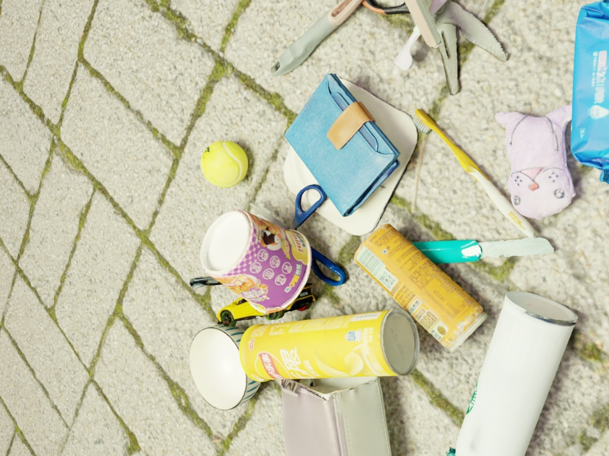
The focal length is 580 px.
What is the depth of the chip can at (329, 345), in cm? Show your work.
Edges: (239, 353), (419, 340)
True size across the view: about 20.5 cm
Apparent size = sqrt((419 - 239)^2 + (353 - 340)^2) = 180 px
Depth = focal length * true size / apparent size = 580 * 20.5 / 180 = 66.1 cm
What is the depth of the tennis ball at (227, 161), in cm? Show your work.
Edges: (200, 164), (248, 164)
True size across the view: about 6.7 cm
Apparent size = 248 - 200 = 48 px
Depth = focal length * true size / apparent size = 580 * 6.7 / 48 = 81.0 cm
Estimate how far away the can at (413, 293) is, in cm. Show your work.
Edges: (367, 237), (471, 334)
True size across the view: about 15.3 cm
Apparent size = sqrt((471 - 367)^2 + (334 - 237)^2) = 142 px
Depth = focal length * true size / apparent size = 580 * 15.3 / 142 = 62.5 cm
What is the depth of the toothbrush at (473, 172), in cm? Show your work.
Edges: (416, 109), (534, 237)
True size across the view: about 18.2 cm
Apparent size = sqrt((534 - 416)^2 + (237 - 109)^2) = 174 px
Depth = focal length * true size / apparent size = 580 * 18.2 / 174 = 60.7 cm
